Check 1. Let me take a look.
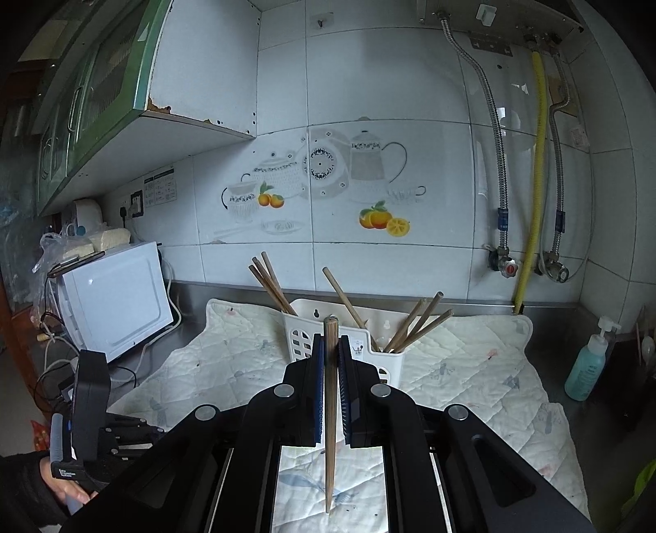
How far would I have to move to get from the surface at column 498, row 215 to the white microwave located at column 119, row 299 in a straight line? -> 33.4 inches
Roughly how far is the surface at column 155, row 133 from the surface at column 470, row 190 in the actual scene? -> 23.0 inches
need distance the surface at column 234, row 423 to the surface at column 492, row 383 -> 18.5 inches
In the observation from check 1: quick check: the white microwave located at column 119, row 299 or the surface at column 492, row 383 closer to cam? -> the surface at column 492, row 383
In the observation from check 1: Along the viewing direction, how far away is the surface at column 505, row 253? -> 15.1 inches
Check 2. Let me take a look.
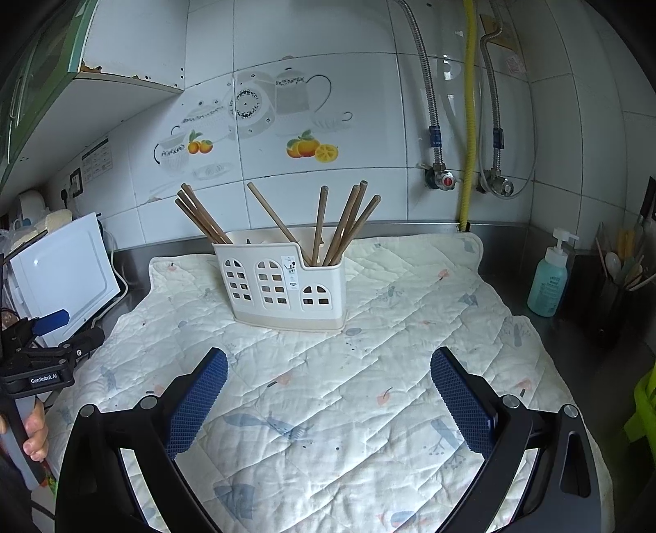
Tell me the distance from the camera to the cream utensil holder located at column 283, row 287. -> 13.8 inches
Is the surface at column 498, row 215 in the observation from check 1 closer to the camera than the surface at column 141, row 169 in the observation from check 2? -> yes
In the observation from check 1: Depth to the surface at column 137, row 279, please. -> 20.2 inches
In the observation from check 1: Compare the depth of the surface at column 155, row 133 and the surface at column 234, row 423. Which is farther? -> the surface at column 155, row 133
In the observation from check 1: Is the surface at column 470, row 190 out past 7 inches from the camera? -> yes
